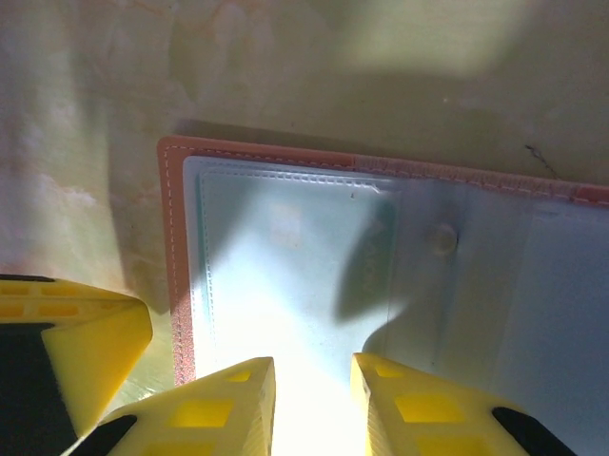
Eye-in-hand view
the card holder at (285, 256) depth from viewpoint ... 9.7 centimeters.
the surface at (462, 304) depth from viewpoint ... 8.1 centimeters.
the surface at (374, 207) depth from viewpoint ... 8.3 centimeters.
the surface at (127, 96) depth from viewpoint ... 11.6 centimeters.
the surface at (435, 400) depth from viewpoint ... 7.0 centimeters.
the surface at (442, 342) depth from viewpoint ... 8.5 centimeters.
